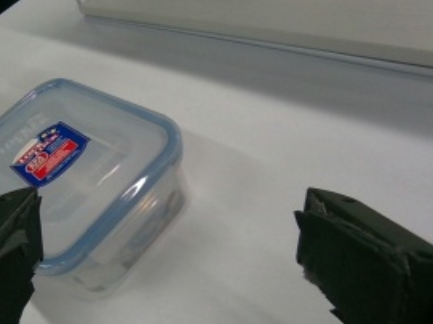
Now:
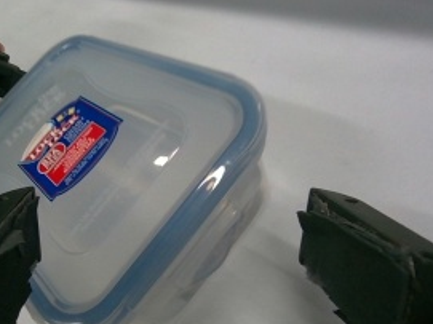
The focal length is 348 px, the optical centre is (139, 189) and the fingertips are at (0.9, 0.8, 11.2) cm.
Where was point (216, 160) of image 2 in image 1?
[145, 169]
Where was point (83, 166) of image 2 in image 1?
[61, 168]
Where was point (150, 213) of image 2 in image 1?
[101, 200]
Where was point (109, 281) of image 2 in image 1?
[72, 239]
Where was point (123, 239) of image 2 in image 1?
[84, 214]
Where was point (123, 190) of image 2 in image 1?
[87, 184]
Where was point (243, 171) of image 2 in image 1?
[163, 175]
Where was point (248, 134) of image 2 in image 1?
[168, 153]
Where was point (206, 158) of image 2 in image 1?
[140, 167]
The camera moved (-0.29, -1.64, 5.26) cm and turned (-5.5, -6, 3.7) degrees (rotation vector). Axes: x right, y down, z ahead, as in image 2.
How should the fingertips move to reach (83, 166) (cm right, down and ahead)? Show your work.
Match in image 1: (61, 168)
Lens distortion: small
Corrected for the turn = (61, 168) rotated by (5.5, 6, -3.7) degrees = (96, 139)
Parallax in y = 139 - 166 = -27 px
Pixels from centre = 139 - 189 = -50 px
Depth = (focal length · move down - pixels from centre · move ahead) / parallax = (348 · (-1.64) - (-50) · 5.26) / (-27) = (-570.72 - (-263)) / (-27) = -307.72 / (-27) = 11.4 cm
Right of the camera = (x - centre x) · depth / focal length = (83 - 139) · 11.4 / 348 = -1.8 cm
Down from the camera = (y - centre y) · depth / focal length = (166 - 189) · 11.4 / 348 = -0.8 cm
Offset = (right, down, depth) - fingertips = (-1.8, -0.8, 11.4) - (0.9, 0.8, 11.2) = (-2.7, -1.6, 0.2) cm
Between the fingers? maybe
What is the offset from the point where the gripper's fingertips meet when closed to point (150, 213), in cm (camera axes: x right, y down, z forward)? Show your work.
Match in image 1: (101, 200)
Lens distortion: small
Corrected for the turn = (101, 200) rotated by (5.5, 6, -3.7) degrees = (137, 168)
Parallax in y = 168 - 213 = -45 px
Pixels from centre = 168 - 189 = -21 px
Depth = (focal length · move down - pixels from centre · move ahead) / parallax = (348 · (-1.64) - (-21) · 5.26) / (-45) = (-570.72 - (-110.46)) / (-45) = -460.26 / (-45) = 10.2 cm
Right of the camera = (x - centre x) · depth / focal length = (150 - 139) · 10.2 / 348 = 0.3 cm
Down from the camera = (y - centre y) · depth / focal length = (213 - 189) · 10.2 / 348 = 0.7 cm
Offset = (right, down, depth) - fingertips = (0.3, 0.7, 10.2) - (0.9, 0.8, 11.2) = (-0.6, -0.1, -1.0) cm
Between the fingers? yes
